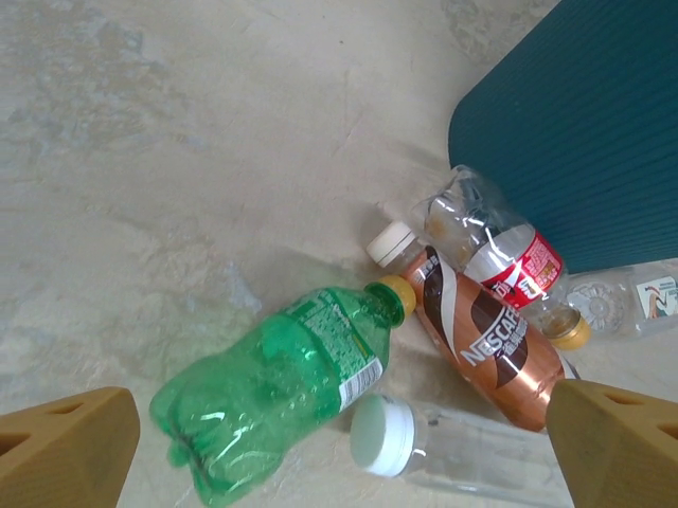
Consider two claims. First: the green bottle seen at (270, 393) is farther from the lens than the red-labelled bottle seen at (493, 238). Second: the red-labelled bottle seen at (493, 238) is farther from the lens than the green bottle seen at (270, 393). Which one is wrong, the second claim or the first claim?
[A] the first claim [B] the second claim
A
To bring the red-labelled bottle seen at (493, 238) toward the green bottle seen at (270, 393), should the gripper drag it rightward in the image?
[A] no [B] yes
A
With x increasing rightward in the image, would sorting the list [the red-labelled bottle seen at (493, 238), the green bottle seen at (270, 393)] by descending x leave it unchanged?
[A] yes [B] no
A
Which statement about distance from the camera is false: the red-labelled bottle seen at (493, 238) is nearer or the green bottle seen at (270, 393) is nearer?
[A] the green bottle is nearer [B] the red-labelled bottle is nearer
B
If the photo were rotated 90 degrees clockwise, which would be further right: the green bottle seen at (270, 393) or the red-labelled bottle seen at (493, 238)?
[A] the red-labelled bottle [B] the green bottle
A
